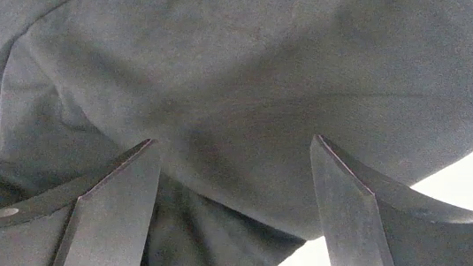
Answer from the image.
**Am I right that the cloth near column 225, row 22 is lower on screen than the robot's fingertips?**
No

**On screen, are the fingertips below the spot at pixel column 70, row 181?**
No

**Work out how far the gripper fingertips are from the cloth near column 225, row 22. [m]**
About 0.069 meters

